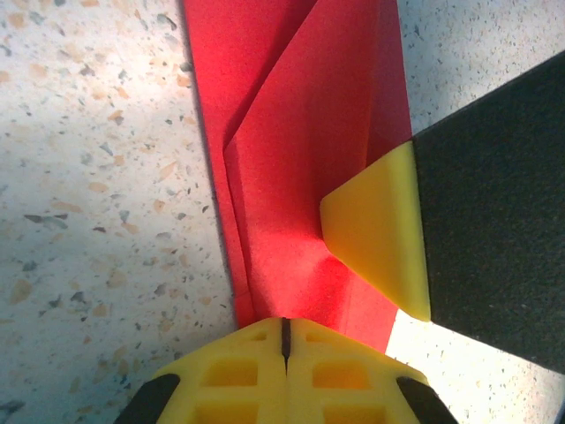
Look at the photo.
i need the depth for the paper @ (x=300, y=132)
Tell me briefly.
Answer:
Roughly 100 mm from the viewpoint.
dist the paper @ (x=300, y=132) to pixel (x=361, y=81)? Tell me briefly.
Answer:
About 34 mm.
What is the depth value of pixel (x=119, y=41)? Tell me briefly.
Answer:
The camera is 73 mm from pixel (x=119, y=41).
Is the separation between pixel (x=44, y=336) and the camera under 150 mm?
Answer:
Yes
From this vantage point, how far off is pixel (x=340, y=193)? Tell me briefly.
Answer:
86 mm, roughly.
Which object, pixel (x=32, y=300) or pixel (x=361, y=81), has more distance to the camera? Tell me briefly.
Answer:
Pixel (x=361, y=81), by depth.
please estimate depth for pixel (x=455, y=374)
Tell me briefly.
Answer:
Around 168 mm.
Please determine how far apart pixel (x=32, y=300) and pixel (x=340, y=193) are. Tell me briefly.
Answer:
Close to 69 mm.
